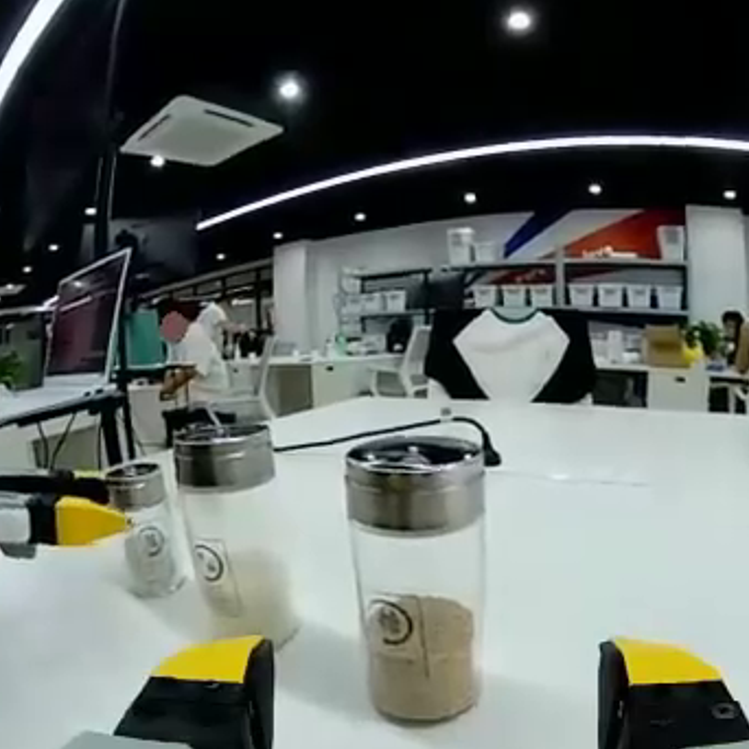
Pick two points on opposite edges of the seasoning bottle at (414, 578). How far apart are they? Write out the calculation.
Physical size ≈ 4.9 cm
Opposite edges: (357, 580), (484, 577)
Size in the image = √((484 − 357)² + (580 − 577)²) = 127 px
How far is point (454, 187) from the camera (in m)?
5.01
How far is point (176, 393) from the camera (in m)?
2.17
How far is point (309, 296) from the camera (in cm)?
566.2
